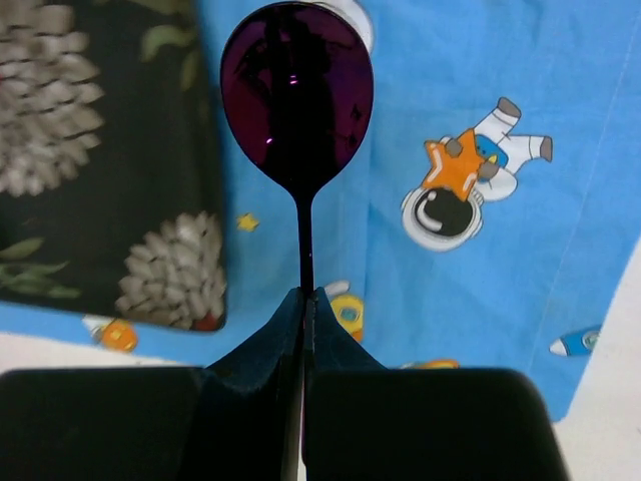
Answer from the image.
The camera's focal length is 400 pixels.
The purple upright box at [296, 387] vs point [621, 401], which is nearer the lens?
purple upright box not found

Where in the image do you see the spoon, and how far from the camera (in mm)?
[296, 90], 111 mm

